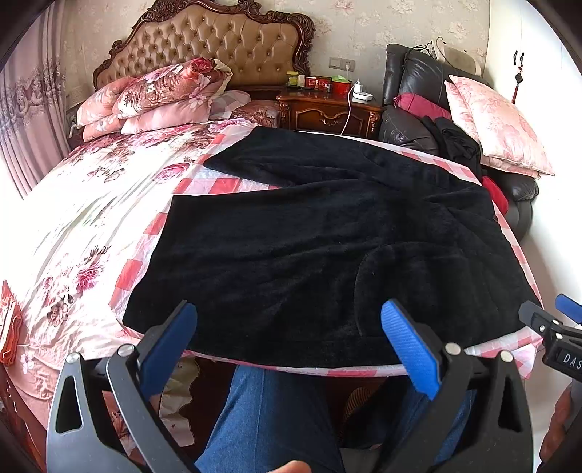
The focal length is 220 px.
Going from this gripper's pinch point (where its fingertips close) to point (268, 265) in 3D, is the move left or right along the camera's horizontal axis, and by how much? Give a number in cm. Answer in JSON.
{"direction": "left", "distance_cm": 3.2}

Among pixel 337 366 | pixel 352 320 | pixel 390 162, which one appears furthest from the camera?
pixel 390 162

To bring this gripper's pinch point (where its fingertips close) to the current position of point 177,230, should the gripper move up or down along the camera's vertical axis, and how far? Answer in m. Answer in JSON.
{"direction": "up", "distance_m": 0.053}

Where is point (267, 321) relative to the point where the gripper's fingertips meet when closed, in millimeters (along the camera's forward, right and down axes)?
(134, -29, 66)

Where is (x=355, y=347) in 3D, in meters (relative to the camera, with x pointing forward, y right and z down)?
(0.238, 0.076, 0.127)

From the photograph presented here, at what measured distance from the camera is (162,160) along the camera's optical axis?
0.784 metres

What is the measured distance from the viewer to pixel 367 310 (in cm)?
27.0

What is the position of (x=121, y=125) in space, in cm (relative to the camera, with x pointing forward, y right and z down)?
(101.9, -112.0, -76.2)

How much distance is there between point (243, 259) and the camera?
1.063 ft

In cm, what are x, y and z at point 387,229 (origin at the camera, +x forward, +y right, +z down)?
(34.9, 15.9, -1.9)

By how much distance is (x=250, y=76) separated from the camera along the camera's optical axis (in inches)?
48.64

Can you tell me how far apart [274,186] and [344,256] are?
8.01 inches

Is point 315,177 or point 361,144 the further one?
point 361,144

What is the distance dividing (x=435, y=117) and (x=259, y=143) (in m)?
0.925

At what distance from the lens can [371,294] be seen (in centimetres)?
28.4

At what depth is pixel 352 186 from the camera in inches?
15.71

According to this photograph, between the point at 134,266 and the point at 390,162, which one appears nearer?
the point at 134,266

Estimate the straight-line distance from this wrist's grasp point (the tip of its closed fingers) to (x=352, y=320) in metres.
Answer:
0.167

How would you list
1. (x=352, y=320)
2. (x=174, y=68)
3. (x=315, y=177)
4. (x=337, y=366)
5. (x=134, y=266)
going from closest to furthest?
1. (x=337, y=366)
2. (x=352, y=320)
3. (x=134, y=266)
4. (x=315, y=177)
5. (x=174, y=68)

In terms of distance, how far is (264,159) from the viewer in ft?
1.613

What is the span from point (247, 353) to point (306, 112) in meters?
1.186

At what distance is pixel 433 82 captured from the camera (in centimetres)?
81.8

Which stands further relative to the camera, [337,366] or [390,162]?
[390,162]

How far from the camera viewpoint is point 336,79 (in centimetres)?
110.9

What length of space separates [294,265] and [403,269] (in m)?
0.165

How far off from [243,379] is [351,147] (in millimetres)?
561

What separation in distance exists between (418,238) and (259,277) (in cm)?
26.5
